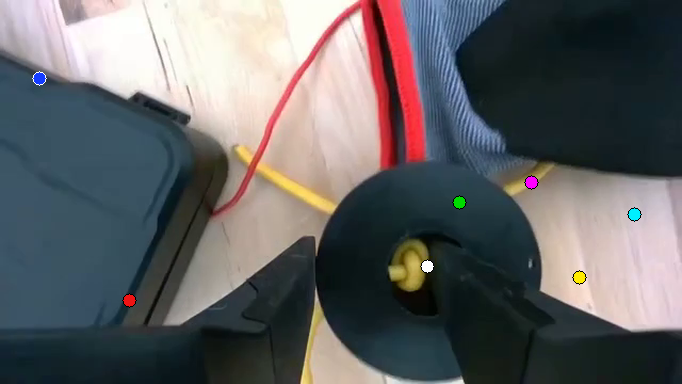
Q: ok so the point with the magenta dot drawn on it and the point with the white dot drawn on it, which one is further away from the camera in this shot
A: The point with the magenta dot drawn on it
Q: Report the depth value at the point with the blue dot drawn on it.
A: 0.106 m
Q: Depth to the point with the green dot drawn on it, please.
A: 0.102 m
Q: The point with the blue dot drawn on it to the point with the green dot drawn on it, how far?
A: 0.134 m
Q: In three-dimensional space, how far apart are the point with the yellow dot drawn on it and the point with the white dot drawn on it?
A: 0.076 m
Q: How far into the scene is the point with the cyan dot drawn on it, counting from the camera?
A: 0.134 m
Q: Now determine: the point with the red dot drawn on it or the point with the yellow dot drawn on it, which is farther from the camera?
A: The point with the yellow dot drawn on it
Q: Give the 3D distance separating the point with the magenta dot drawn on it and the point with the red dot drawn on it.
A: 0.143 m
